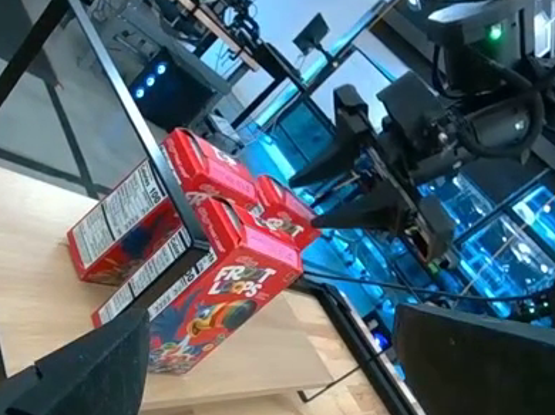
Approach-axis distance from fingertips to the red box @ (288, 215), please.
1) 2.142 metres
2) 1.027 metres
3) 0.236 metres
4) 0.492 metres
3

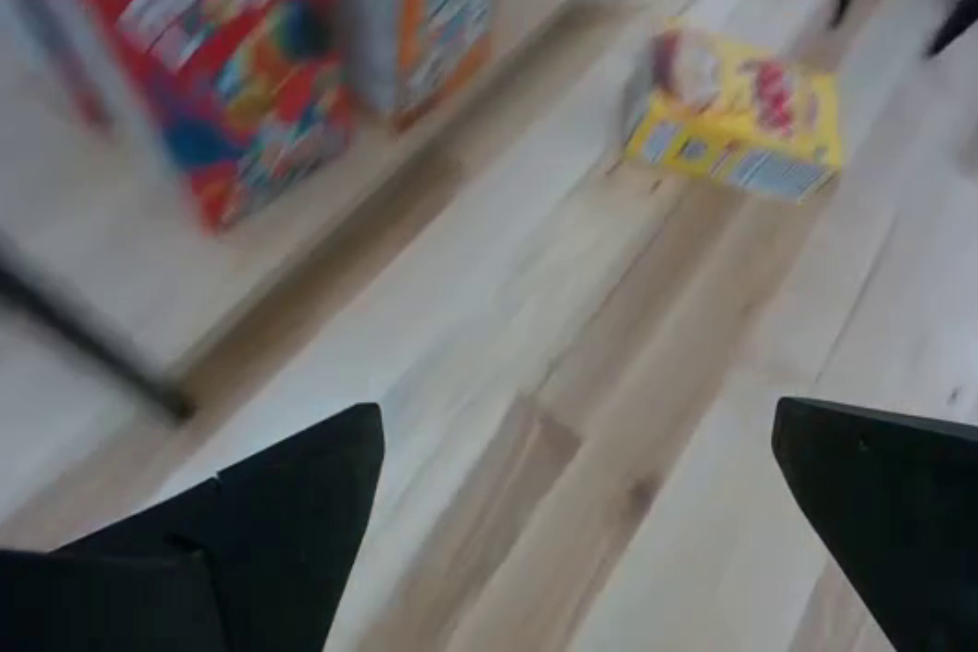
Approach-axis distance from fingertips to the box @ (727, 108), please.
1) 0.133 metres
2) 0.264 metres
2

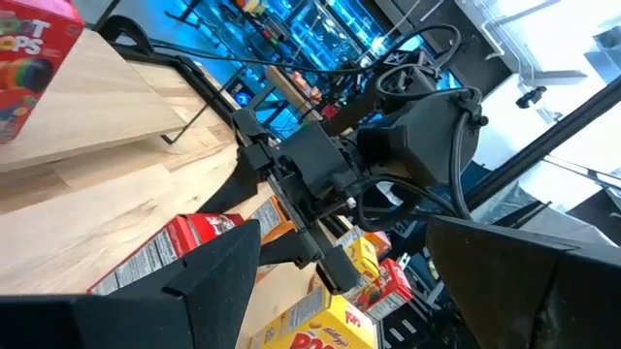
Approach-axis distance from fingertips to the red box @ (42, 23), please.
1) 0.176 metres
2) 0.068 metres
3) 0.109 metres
3

